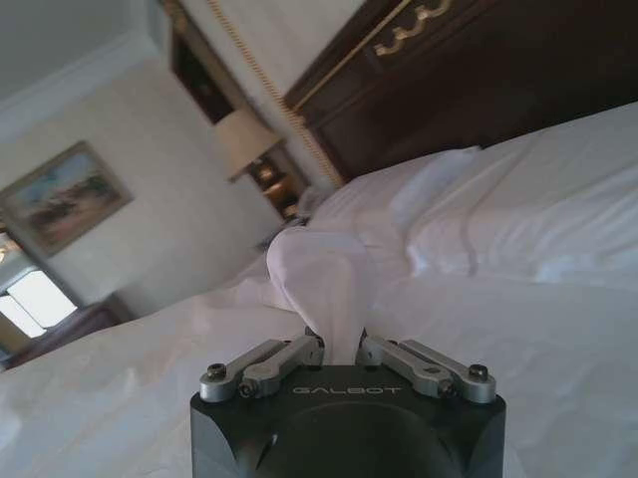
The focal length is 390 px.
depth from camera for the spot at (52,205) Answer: approximately 318.6 cm
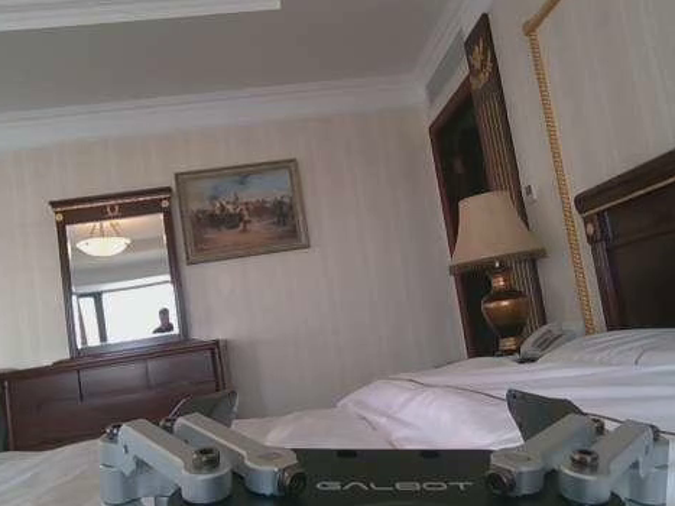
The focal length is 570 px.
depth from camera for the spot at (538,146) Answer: approximately 237.3 cm
